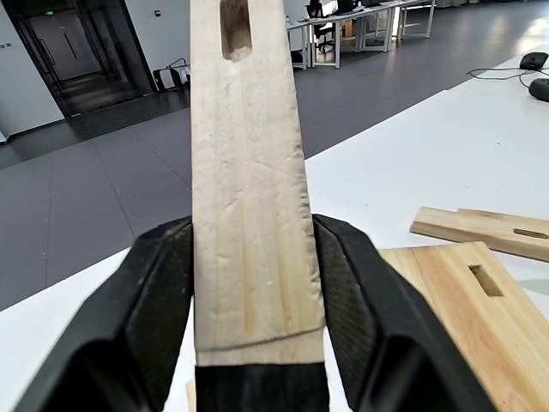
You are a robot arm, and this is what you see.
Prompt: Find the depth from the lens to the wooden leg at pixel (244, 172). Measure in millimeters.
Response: It's roughly 88 millimeters from the lens.

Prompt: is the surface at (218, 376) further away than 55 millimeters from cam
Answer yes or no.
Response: yes

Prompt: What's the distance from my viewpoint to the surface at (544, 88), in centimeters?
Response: Close to 60.5 centimeters.

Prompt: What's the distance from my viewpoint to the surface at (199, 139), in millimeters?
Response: It's 92 millimeters away.

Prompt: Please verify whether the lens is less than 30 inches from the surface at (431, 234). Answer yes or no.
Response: yes

